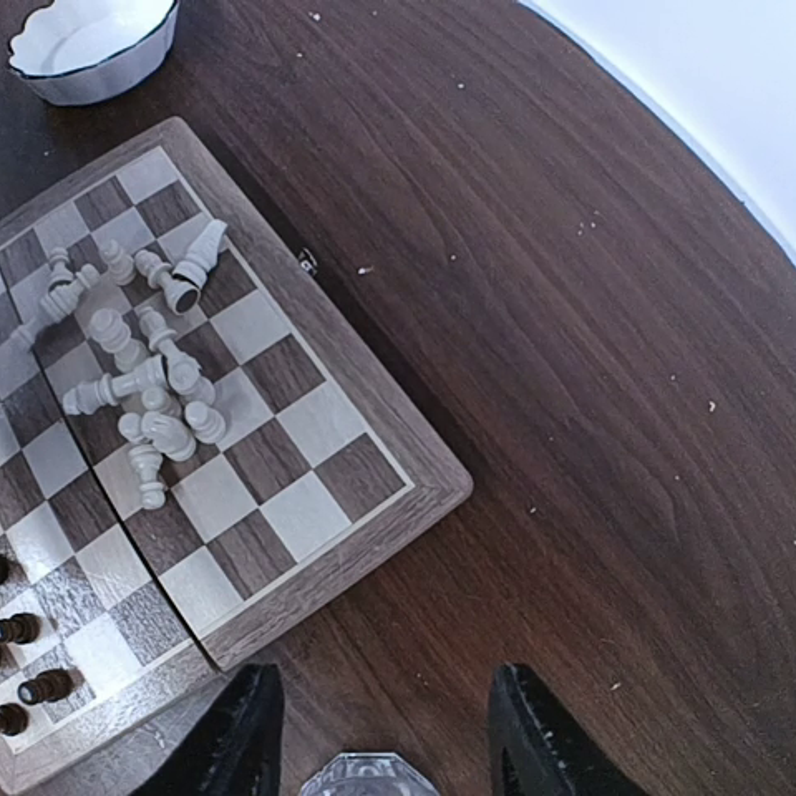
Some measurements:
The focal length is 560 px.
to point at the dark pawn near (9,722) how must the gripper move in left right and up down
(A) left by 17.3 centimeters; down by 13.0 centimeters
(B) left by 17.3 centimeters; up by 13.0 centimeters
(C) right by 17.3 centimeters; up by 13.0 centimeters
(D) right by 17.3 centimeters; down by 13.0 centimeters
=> A
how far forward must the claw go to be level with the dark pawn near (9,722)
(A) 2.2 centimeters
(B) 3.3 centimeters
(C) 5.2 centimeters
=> C
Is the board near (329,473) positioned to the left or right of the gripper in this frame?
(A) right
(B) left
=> B
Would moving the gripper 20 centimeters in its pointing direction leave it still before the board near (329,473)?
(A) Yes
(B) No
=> B
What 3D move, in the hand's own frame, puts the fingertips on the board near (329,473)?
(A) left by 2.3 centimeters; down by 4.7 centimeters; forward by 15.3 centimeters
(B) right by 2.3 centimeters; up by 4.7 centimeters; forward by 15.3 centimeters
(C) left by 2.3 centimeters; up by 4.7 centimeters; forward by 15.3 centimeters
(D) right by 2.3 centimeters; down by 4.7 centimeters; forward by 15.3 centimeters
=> A
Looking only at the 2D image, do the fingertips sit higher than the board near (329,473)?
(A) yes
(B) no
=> B
